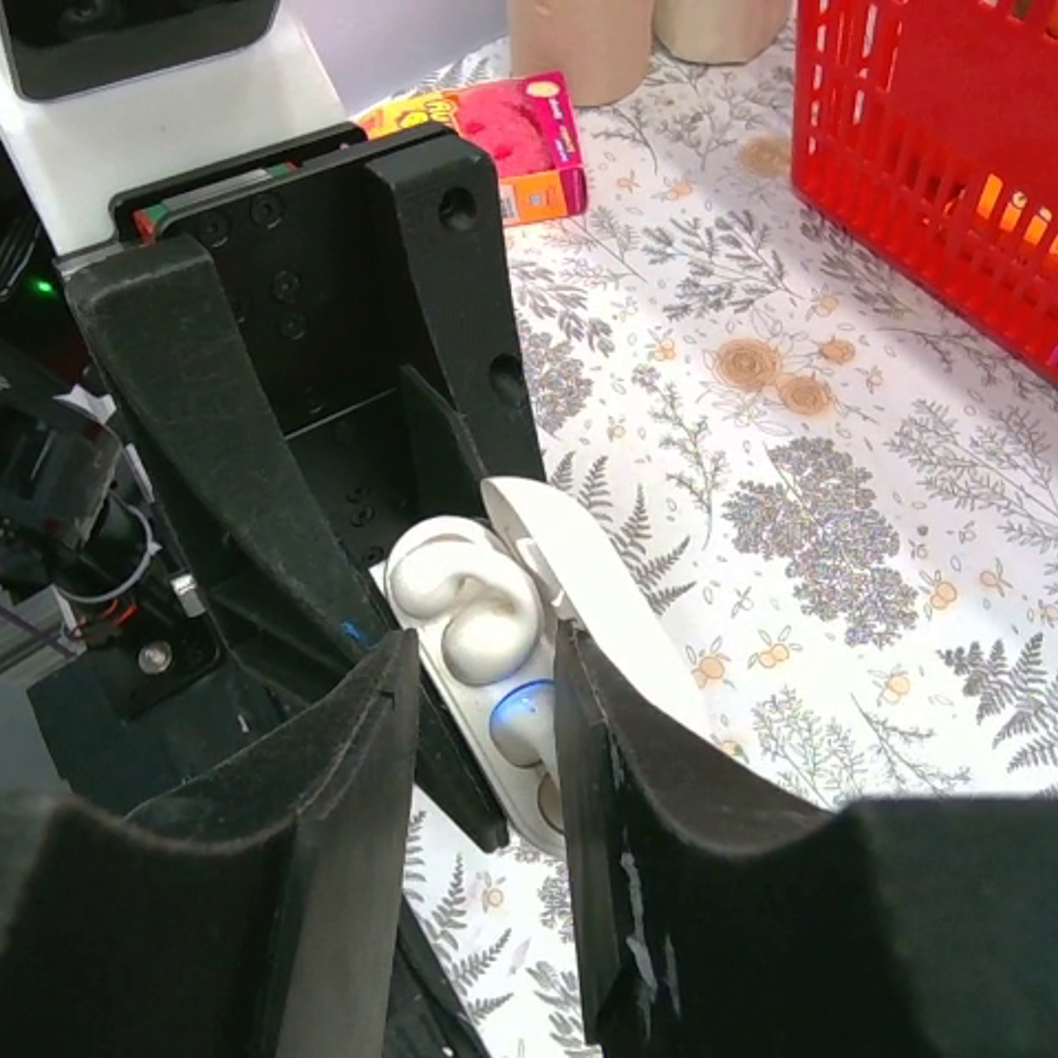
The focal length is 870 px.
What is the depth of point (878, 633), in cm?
45.6
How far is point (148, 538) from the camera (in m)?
0.51
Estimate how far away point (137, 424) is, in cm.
14.8
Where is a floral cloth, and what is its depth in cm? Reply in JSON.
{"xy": [918, 574], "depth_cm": 46.7}
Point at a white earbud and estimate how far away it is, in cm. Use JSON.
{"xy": [461, 578], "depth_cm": 15.4}
